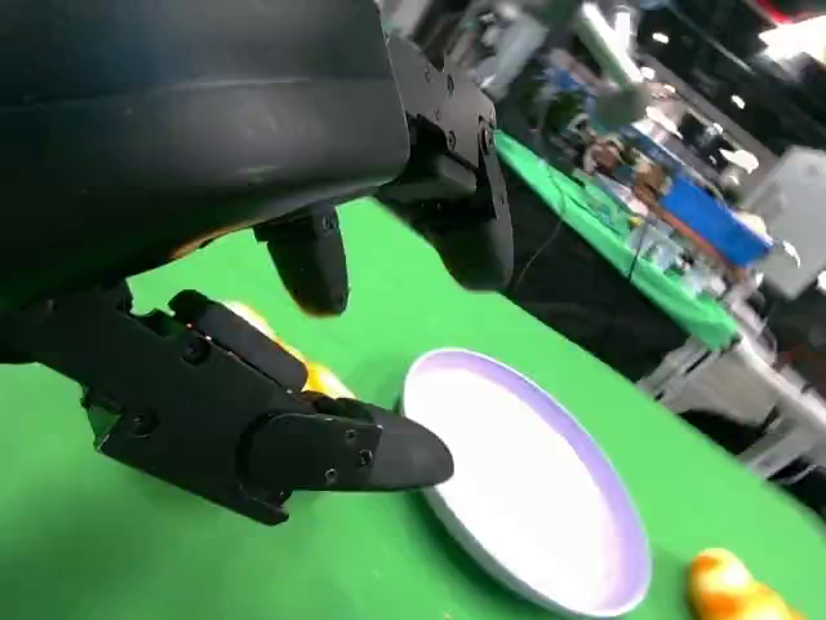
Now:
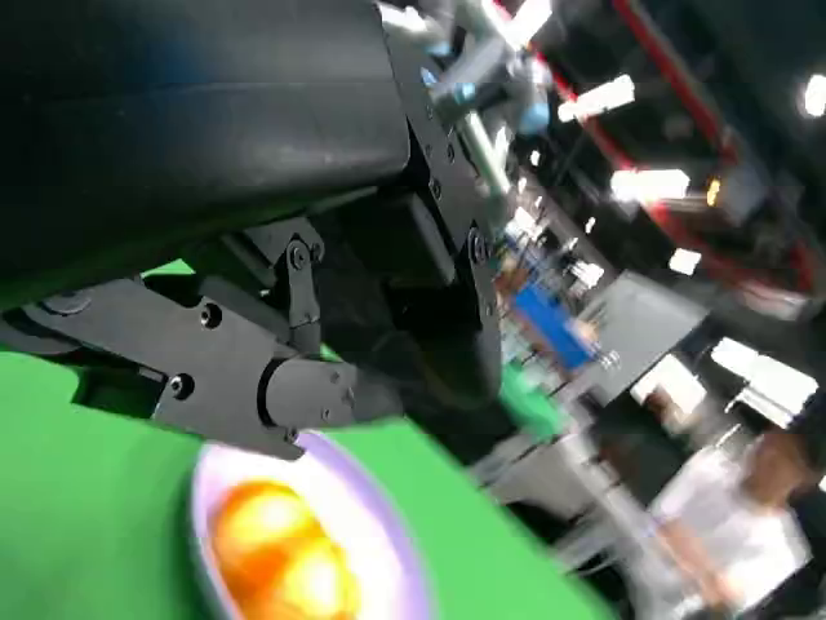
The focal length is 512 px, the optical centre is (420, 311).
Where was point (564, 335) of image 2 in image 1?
[728, 231]
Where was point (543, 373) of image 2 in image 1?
[705, 277]
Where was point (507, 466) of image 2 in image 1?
[679, 377]
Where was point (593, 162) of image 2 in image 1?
[736, 26]
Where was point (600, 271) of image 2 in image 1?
[758, 153]
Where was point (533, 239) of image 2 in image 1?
[672, 131]
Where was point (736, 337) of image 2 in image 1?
out of view
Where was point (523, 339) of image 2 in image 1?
[675, 243]
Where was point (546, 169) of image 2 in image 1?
[675, 49]
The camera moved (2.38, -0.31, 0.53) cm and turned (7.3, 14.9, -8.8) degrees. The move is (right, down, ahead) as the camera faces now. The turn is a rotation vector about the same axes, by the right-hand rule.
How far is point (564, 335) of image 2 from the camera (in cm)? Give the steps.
Match in image 1: (728, 231)
Lens distortion: small
Corrected for the turn = (728, 231) rotated by (-7.3, -14.9, 8.8) degrees = (570, 335)
Disparity in x = 570 - 564 = 6 px, too small to triangulate
Depth ≈ 116.3 cm
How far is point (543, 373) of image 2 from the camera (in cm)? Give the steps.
Match in image 1: (705, 277)
Lens distortion: small
Corrected for the turn = (705, 277) rotated by (-7.3, -14.9, 8.8) degrees = (548, 373)
Disparity in x = 548 - 543 = 5 px, too small to triangulate
Depth ≈ 117.7 cm
